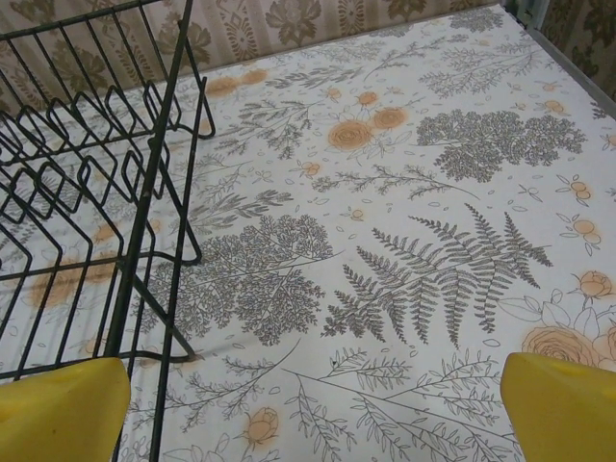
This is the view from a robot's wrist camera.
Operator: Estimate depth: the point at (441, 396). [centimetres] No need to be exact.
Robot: 21
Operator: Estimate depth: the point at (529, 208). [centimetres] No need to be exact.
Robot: 27
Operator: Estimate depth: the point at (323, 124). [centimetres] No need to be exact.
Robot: 37
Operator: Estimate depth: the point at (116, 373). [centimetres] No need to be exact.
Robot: 9
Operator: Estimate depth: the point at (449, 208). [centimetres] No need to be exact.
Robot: 28
